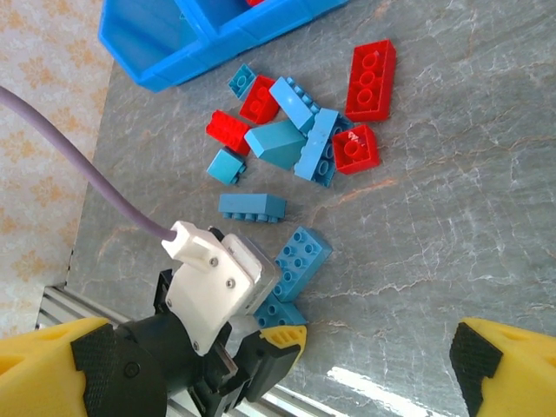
<question>Give the horizontal offset in the image from the fingertips to the long blue brick seen at (306, 251).
Options: left 2.1 cm | right 2.1 cm</question>
<answer>right 2.1 cm</answer>
<question>How far does the red lego seen at (373, 65) sit to either side of the jaws?
Options: left 7.7 cm | right 7.7 cm</question>
<answer>right 7.7 cm</answer>
<question>Along the viewing direction, how far away is the long blue brick seen at (306, 251)?
Options: 110.5 cm | 29.3 cm | 56.9 cm | 15.1 cm</question>
<answer>29.3 cm</answer>
<question>How far above or below the gripper's pointing line is the red lego seen at (373, 65) in the wrist camera image?
Options: up 5.4 cm | down 5.4 cm</question>
<answer>up 5.4 cm</answer>
<question>Would a 43 cm advance of the TCP along its approach vector fall short of the red lego seen at (373, 65)?
Options: Yes | No</question>
<answer>No</answer>
